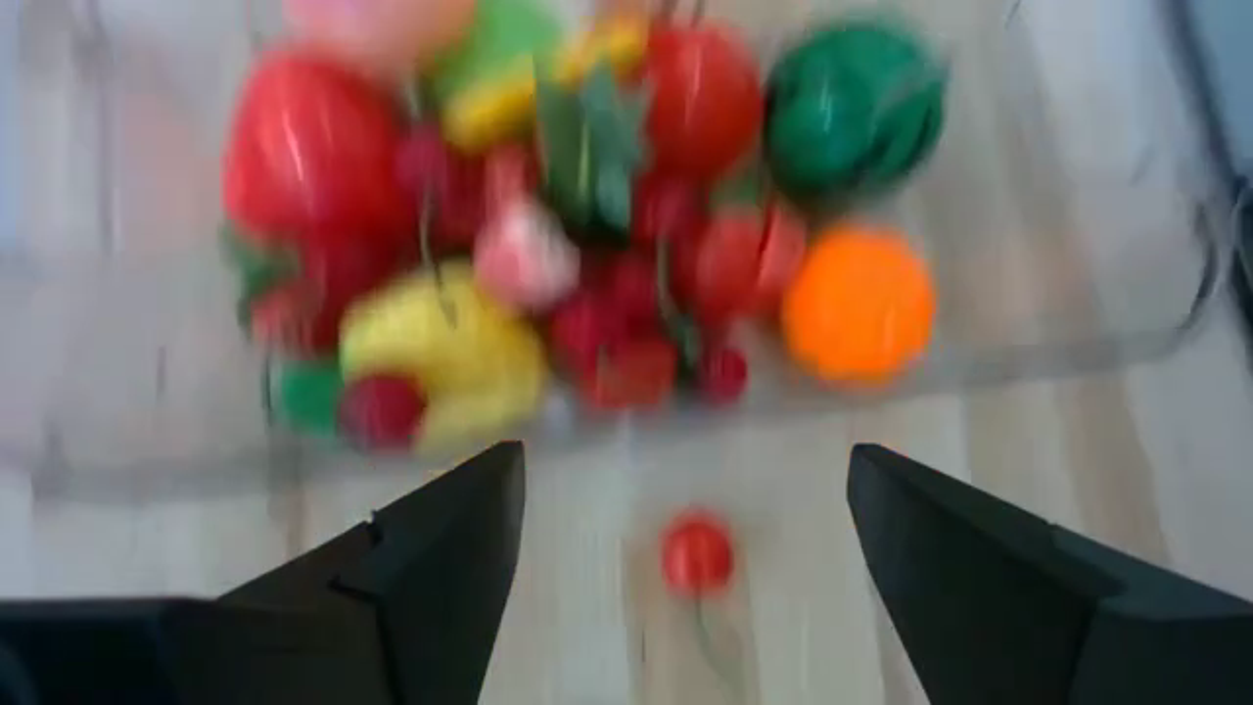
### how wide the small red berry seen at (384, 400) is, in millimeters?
Just about 20 mm.

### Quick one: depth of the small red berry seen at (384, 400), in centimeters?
Its depth is about 15.7 cm.

